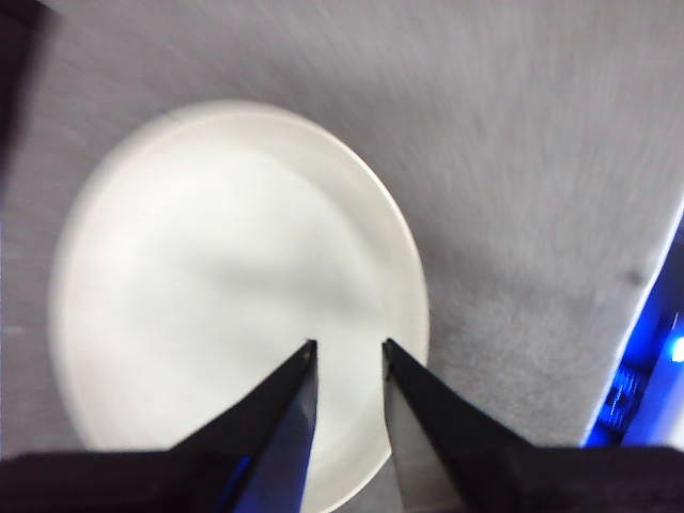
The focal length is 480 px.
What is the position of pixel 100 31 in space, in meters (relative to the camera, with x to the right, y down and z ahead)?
(-0.152, -0.138, 0.297)

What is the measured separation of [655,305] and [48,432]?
34.1 cm

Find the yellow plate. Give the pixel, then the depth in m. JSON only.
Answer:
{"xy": [215, 290], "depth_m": 0.260}

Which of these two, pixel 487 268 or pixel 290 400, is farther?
pixel 487 268

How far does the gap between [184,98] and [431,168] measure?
14.9cm

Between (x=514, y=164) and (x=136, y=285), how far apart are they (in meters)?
0.212

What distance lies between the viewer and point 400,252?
0.719 feet

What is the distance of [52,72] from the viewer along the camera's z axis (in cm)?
31.0

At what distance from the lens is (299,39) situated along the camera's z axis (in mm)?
253

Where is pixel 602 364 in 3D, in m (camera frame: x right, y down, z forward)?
(0.107, 0.046, 0.207)

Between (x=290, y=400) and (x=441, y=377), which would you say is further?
(x=441, y=377)

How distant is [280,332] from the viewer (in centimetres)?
24.7

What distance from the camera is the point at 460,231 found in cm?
22.6

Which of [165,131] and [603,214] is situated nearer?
[603,214]

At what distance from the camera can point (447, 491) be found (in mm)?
77

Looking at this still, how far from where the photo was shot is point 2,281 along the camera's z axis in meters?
0.320

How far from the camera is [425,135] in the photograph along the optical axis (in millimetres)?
232

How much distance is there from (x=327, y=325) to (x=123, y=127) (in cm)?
17.5
